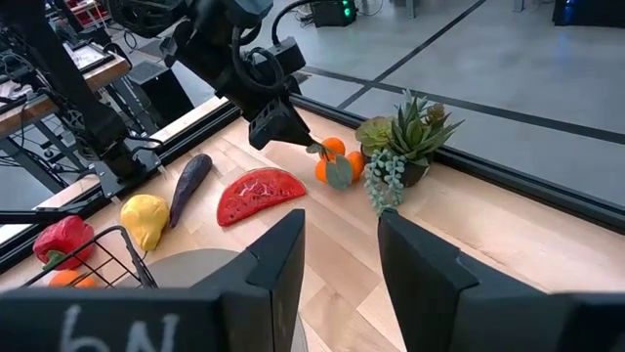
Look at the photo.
Which is farther out, the spot at 259,258 or the spot at 310,50? Answer: the spot at 310,50
Quick one: depth of the spot at 232,174? Round it. Answer: approx. 0.62 meters
How far is the spot at 124,189 from where the picture was taken? Round it. Answer: approx. 0.65 meters
